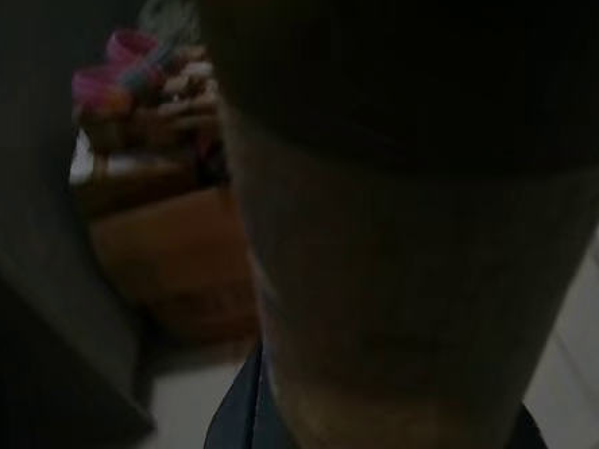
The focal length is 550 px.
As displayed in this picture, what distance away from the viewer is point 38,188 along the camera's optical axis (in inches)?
35.82

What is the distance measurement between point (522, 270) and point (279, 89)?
0.03 meters

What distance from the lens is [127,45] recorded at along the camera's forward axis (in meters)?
1.07

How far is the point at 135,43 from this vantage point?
3.517ft

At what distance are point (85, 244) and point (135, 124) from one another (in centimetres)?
22.6

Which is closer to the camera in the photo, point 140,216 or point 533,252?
point 533,252

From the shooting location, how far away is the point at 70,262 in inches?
35.97

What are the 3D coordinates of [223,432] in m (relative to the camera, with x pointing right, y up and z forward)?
(-0.010, -0.027, 0.072)

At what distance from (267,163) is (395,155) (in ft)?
0.04

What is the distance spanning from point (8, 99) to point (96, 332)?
1.322 ft

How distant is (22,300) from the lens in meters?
0.81

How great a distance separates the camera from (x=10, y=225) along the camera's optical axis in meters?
0.83

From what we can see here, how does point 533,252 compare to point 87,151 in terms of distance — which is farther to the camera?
point 87,151

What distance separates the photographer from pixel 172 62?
1.04m

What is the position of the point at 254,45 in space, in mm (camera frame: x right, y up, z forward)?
(-3, 13, 42)

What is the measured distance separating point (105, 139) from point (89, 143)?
0.04 m

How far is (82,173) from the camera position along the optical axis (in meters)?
0.93

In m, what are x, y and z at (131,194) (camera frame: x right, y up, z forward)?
(-0.279, 0.049, 0.938)

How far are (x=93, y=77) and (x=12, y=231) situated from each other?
0.30 meters

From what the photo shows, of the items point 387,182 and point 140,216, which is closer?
point 387,182

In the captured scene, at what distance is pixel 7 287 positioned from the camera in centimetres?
79.8
